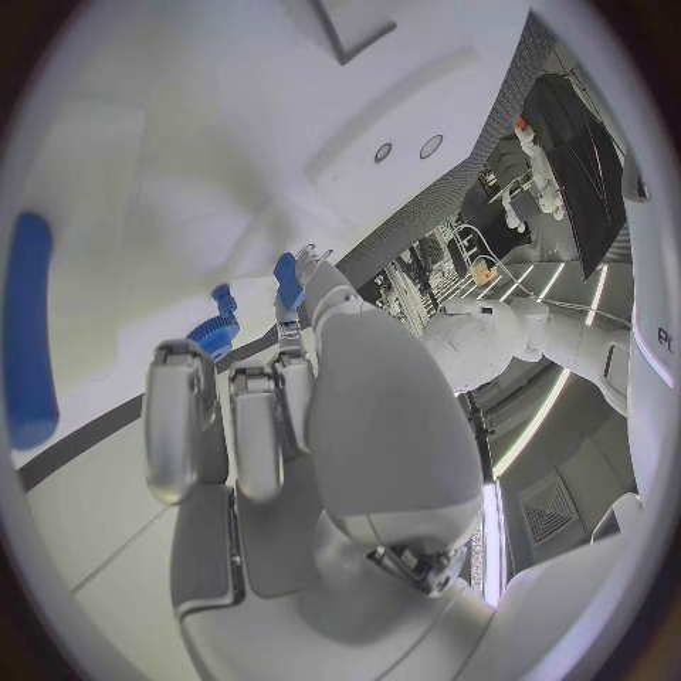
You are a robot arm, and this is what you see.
* **depth at the surface at <203, 223>:** 69 millimetres.
* **sensor-to-surface at <426, 220> distance:** 361 millimetres.
* **the surface at <290, 244> distance to camera:** 132 millimetres.
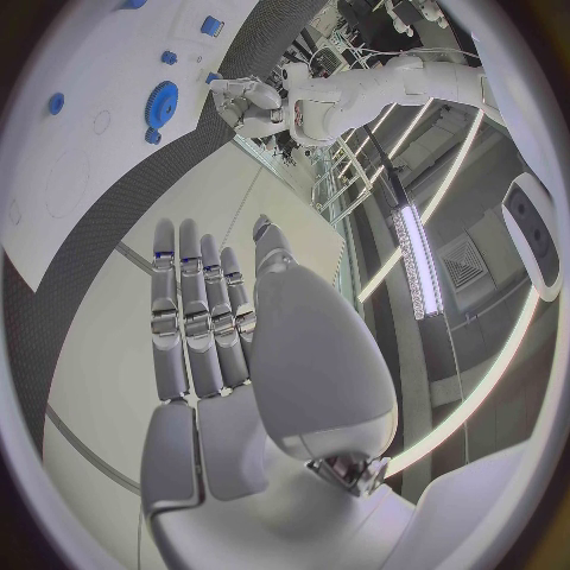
* **depth at the surface at <196, 202>:** 1007 millimetres.
* **sensor-to-surface at <401, 219> distance:** 533 millimetres.
* **the surface at <405, 339> distance to camera:** 1614 millimetres.
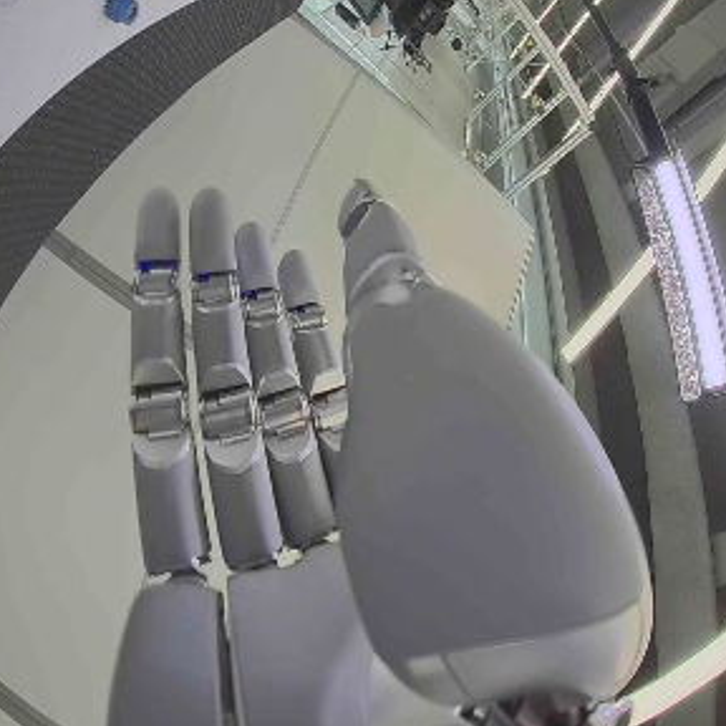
* **depth at the surface at <187, 172>:** 993 millimetres.
* **sensor-to-surface at <414, 192> distance:** 1196 millimetres.
* **the surface at <686, 318> distance to camera:** 407 millimetres.
